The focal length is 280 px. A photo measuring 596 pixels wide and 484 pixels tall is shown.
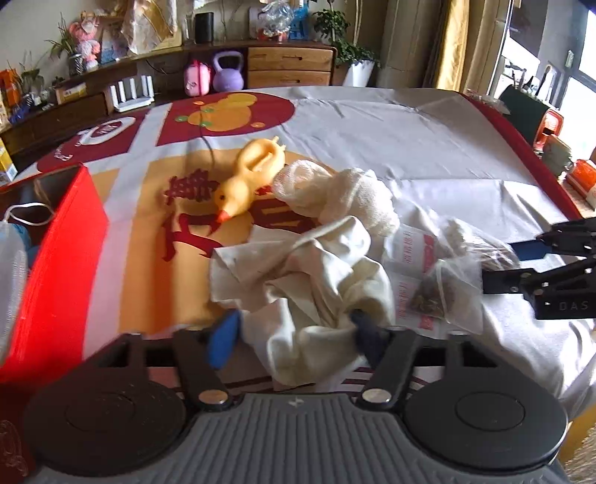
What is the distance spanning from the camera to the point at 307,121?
1.260 feet

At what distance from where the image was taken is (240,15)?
4.251 feet

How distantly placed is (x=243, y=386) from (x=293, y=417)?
9.7cm

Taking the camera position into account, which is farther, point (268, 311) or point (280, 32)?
point (280, 32)

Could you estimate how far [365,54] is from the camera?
140.6 centimetres

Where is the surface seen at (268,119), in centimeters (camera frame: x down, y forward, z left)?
(-19.1, 38.2, 4.0)

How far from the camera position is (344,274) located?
0.16 m

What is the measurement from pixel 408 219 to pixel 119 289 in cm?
24.7

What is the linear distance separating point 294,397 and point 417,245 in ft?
0.60

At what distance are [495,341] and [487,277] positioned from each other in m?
0.05

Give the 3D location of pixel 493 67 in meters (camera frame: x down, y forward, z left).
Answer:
(-1.138, 1.137, -1.242)

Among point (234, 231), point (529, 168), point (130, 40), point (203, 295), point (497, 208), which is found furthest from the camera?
point (130, 40)

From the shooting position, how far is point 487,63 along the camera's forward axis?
114.6 cm

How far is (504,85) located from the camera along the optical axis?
1289 mm

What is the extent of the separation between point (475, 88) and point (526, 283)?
1.87 metres

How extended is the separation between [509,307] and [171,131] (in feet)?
1.47

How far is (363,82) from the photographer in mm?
1561

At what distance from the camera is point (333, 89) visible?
53.3cm

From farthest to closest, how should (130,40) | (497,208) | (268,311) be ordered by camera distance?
(130,40)
(497,208)
(268,311)

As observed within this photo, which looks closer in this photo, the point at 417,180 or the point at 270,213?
the point at 270,213

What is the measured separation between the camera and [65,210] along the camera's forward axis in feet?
0.46

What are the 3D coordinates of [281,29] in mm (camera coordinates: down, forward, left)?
(-1280, 1265, 80)
